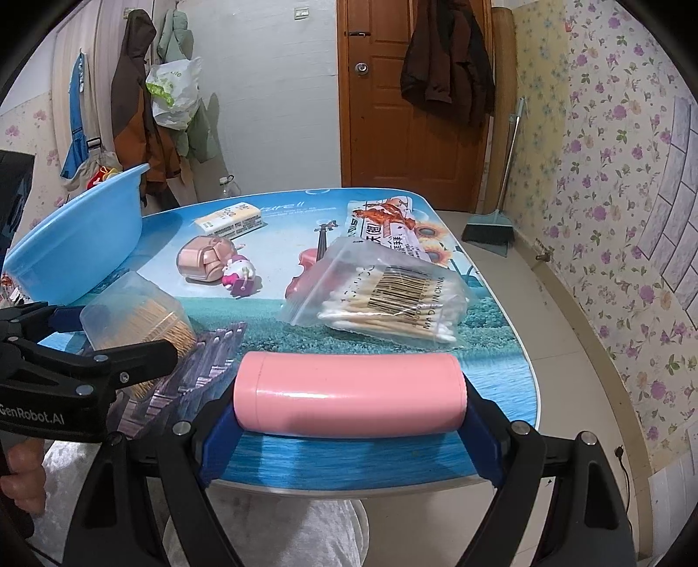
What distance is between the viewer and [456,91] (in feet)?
3.114

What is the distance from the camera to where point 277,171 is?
145.1 centimetres

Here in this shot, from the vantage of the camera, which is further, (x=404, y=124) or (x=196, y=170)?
(x=196, y=170)

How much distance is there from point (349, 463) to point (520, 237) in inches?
58.90

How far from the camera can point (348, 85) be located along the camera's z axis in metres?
1.105

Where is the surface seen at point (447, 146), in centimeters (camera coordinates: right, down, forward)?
(58.1, -90.7, 132.1)

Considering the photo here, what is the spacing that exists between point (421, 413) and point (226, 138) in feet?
5.708

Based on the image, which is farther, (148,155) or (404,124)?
(404,124)

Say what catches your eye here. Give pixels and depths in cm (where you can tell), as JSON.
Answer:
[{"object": "brown wooden door", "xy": [393, 87], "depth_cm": 110.9}, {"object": "white plastic bag", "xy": [172, 92]}, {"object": "dark coat", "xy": [445, 57]}, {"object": "tiled floor", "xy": [567, 349], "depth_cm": 75.5}]

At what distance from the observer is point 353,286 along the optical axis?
0.487ft

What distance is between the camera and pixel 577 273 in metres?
0.806

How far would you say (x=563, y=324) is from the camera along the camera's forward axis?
33.41 inches

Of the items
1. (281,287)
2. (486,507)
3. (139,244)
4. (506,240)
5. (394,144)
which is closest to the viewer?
(281,287)

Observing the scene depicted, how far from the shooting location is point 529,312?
91.0 cm

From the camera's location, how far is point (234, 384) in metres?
0.096

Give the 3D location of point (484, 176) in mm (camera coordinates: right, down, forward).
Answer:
(858, -780, 1411)

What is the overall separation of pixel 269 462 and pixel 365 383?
0.175 ft

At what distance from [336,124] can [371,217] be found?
4.490 ft
